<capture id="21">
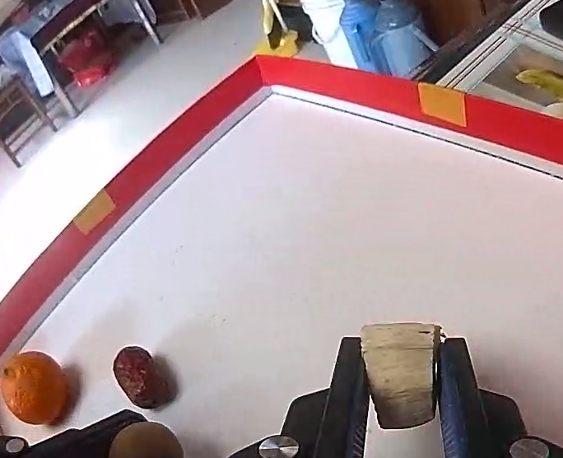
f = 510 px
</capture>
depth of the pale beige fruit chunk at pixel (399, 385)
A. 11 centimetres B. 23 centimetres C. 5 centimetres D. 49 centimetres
A
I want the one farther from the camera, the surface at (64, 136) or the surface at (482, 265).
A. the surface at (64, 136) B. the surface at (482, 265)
A
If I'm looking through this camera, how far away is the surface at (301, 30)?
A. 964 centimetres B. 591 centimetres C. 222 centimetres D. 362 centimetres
C
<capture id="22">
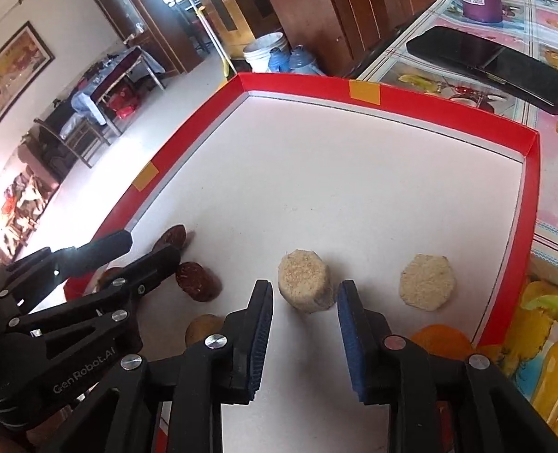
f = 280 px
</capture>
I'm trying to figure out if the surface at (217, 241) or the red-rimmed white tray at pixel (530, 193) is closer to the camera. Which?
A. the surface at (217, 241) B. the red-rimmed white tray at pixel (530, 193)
B
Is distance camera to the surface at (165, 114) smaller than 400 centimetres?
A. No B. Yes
B
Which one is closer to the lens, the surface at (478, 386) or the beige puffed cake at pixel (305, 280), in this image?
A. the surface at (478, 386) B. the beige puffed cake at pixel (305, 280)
A
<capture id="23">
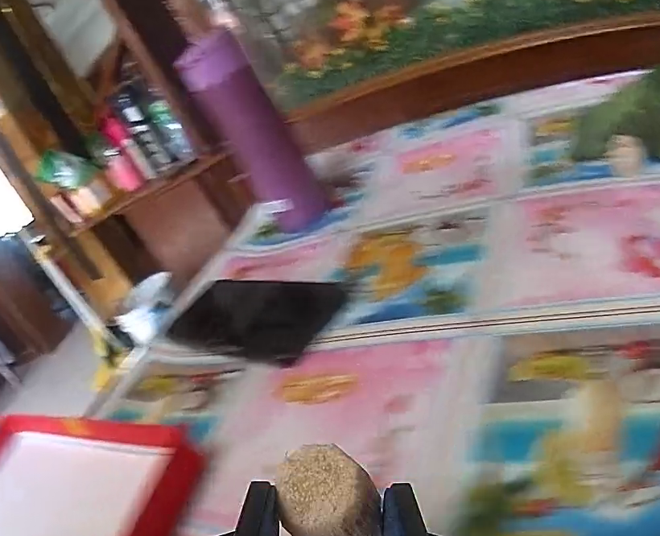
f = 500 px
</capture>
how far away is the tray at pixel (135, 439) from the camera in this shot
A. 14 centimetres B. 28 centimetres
B
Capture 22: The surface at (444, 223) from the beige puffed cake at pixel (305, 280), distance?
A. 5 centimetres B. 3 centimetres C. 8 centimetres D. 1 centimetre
C
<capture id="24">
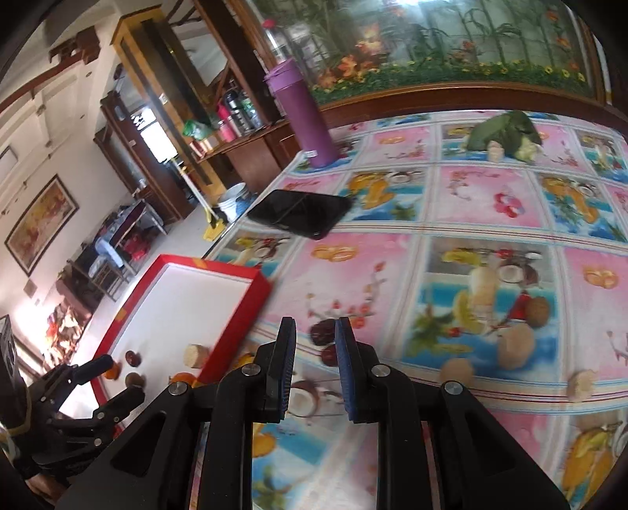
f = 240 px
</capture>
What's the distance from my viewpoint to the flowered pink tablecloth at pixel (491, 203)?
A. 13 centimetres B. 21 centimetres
B
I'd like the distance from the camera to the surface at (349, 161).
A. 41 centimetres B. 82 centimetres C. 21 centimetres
A
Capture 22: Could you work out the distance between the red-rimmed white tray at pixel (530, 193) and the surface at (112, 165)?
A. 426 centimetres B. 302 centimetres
B
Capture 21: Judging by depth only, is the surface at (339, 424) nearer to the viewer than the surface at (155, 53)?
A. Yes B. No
A
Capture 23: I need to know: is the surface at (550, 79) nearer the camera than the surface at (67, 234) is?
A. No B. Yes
B
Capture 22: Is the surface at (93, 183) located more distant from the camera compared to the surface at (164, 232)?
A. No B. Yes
B
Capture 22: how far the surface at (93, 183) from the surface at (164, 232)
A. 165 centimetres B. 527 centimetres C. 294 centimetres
C
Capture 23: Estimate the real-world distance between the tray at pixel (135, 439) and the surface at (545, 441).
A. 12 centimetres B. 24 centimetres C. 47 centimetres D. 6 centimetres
B
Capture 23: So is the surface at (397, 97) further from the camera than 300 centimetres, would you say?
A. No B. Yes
A
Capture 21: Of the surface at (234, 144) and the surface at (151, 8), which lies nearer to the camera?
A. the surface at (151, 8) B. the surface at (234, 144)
B
